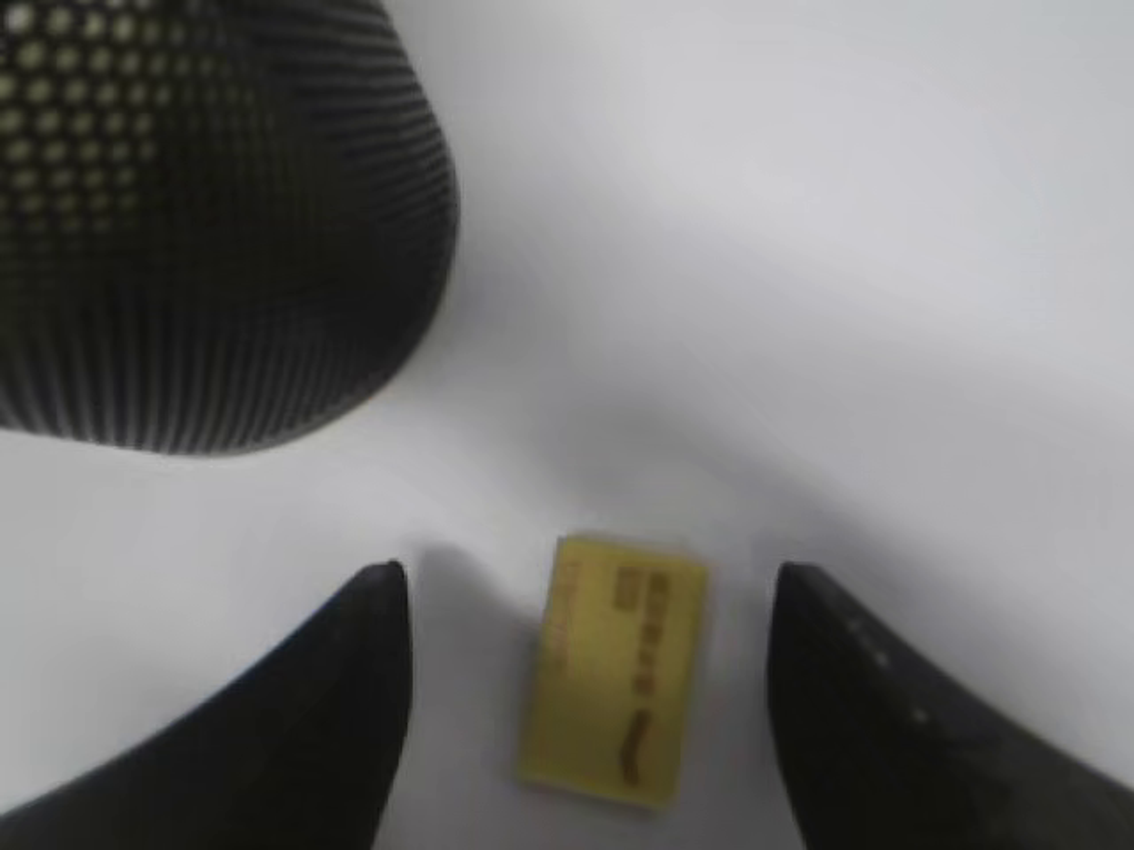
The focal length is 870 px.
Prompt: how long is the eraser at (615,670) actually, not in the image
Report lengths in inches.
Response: 1.3 inches

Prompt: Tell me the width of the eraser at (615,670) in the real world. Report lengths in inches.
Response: 0.8 inches

